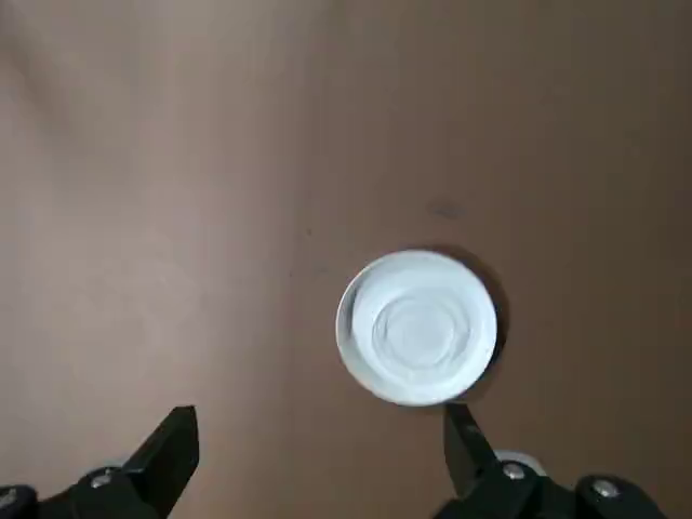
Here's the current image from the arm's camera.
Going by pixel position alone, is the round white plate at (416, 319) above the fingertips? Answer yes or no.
yes
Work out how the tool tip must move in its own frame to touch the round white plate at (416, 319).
right by 0.090 metres, down by 0.055 metres, forward by 0.341 metres
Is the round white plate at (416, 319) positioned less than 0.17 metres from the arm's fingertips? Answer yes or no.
no
